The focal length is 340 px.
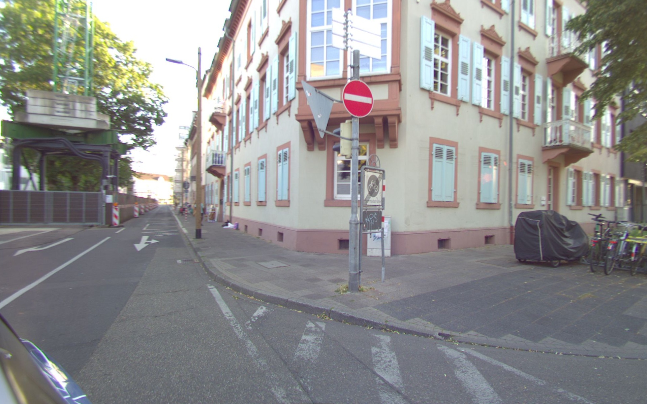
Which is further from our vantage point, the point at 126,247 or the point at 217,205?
the point at 217,205

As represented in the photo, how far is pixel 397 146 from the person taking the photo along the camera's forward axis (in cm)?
890

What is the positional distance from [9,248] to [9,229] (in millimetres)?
8477

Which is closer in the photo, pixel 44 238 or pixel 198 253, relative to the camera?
pixel 198 253

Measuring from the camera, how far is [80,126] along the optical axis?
23.3 metres

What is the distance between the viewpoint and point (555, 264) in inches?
296

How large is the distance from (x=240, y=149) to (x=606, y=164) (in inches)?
756

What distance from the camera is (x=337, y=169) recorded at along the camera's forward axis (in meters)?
9.62

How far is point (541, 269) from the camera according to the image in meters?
7.34

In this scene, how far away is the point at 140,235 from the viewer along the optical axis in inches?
612

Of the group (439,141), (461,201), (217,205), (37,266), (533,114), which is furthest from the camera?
(217,205)

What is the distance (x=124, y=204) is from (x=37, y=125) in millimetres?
7512

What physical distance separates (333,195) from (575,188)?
13.2 meters

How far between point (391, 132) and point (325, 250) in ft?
11.7

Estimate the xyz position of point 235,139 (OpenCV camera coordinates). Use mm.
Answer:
(-4688, -3333, 18879)

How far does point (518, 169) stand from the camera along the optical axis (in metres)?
12.3

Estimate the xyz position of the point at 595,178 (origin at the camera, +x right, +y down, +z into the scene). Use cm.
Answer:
(1416, -111, 1720)

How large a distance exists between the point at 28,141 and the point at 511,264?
27938 millimetres

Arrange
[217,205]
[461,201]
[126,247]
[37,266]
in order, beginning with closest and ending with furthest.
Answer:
[37,266], [461,201], [126,247], [217,205]

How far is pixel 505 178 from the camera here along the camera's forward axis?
38.6 feet

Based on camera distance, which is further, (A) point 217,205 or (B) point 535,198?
(A) point 217,205

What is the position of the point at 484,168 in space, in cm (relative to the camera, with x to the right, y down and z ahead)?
(539, -102, 1094)

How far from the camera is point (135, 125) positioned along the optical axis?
40701 millimetres
